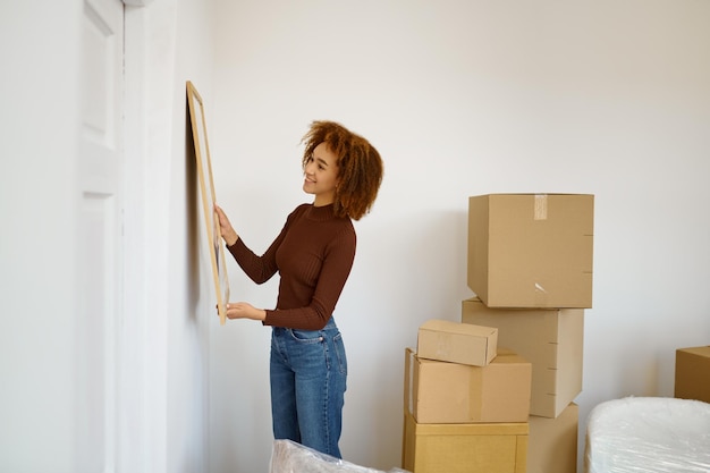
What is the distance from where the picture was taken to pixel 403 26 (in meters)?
2.73

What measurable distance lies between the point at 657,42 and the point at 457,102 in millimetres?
922

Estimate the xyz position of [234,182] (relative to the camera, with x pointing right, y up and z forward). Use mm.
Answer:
(-496, 224, 2686)

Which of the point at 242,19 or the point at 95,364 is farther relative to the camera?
the point at 242,19

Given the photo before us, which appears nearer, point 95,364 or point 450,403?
point 95,364

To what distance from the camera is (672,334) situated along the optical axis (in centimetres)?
294

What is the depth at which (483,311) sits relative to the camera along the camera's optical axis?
2412 mm

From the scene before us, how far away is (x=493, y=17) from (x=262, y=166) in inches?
45.7

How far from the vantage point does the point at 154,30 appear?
1578mm

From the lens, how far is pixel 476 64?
9.11ft

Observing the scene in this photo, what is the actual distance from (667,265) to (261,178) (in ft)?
6.00

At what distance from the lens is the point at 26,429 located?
39.6 inches

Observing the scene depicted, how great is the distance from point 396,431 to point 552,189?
125cm

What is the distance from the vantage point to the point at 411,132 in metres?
2.76

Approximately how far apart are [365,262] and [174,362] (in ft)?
3.84

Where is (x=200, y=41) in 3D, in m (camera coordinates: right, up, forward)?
(-0.51, 0.65, 2.17)

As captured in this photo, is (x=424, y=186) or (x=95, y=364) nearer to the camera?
(x=95, y=364)

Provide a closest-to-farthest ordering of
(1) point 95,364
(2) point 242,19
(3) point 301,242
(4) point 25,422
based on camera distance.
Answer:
(4) point 25,422 < (1) point 95,364 < (3) point 301,242 < (2) point 242,19

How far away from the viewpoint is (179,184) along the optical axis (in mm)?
1793

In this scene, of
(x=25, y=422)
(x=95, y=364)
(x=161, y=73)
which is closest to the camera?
(x=25, y=422)

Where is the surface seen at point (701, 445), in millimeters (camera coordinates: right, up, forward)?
(1072, -646, 2023)

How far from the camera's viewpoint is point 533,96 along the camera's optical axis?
2.82m

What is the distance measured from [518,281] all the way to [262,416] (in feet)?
4.09
